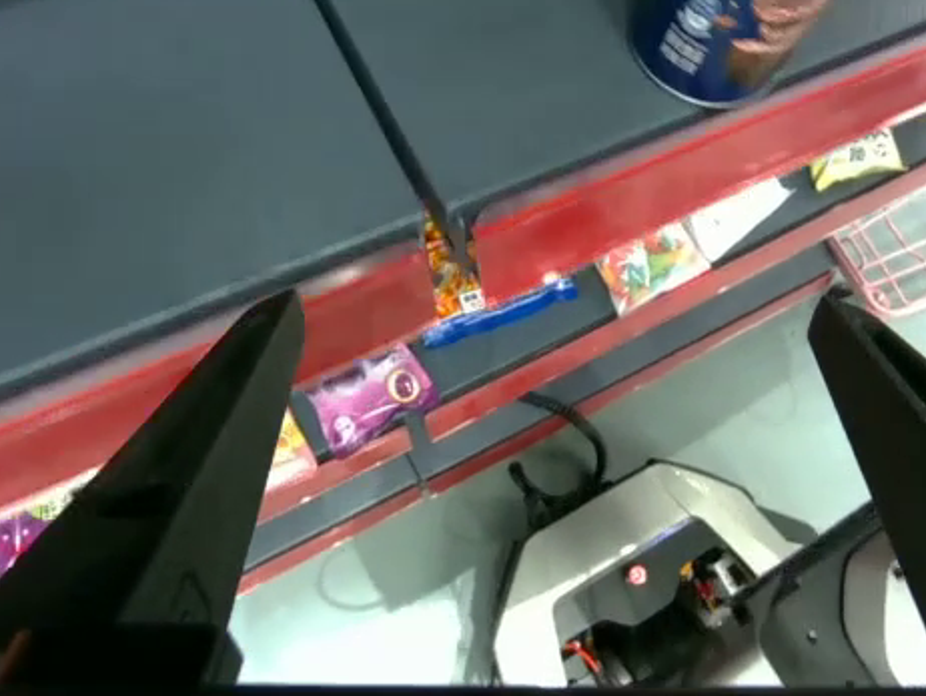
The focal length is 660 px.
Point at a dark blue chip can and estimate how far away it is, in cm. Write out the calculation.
Pixel: (720, 23)
Edge pixels: (632, 41), (798, 41)
Apparent size = 798 − 632 = 166 px
Actual size ≈ 6.2 cm
Depth = focal length × actual size ÷ apparent size = 660 × 6.2 ÷ 166 = 24.7 cm
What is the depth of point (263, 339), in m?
0.108
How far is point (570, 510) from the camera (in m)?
0.960
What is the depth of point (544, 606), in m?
0.910
